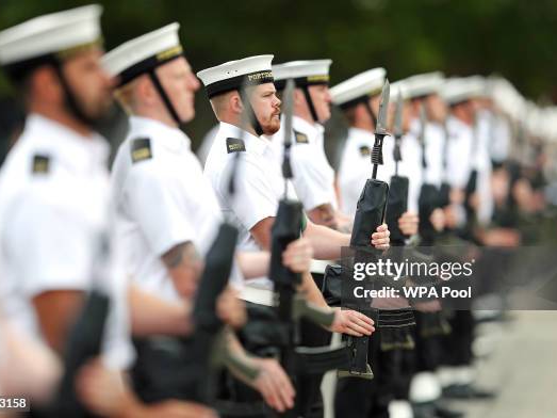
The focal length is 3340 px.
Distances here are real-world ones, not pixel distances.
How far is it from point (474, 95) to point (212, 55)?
26.3 meters

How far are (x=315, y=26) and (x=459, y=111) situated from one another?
2798 centimetres

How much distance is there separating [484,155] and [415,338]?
7.76 metres

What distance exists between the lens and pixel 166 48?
11.3 meters

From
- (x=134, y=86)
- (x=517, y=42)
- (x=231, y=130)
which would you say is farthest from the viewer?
(x=517, y=42)

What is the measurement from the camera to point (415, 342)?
1941 cm

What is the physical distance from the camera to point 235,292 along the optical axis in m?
10.9

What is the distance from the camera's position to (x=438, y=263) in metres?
14.9

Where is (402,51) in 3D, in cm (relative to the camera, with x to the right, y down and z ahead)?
(213, -271, 5769)

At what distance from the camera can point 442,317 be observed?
1894 cm

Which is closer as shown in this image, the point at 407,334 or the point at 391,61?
the point at 407,334

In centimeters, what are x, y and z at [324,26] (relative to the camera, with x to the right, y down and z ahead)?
(76, -302, 5516)

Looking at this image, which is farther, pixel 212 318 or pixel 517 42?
pixel 517 42

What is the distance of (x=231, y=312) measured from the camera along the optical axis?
9.81 meters

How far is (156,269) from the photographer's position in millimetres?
10625

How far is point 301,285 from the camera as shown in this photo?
466 inches

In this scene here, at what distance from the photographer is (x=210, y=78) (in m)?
13.7

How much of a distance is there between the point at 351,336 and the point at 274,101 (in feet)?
3.75

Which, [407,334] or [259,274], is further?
[407,334]

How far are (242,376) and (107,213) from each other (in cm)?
234

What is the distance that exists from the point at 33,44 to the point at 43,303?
2.43 feet

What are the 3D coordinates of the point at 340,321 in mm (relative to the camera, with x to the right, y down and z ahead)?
(242, 439, 13062)

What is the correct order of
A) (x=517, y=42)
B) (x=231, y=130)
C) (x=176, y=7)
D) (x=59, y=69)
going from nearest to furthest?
(x=59, y=69)
(x=231, y=130)
(x=176, y=7)
(x=517, y=42)
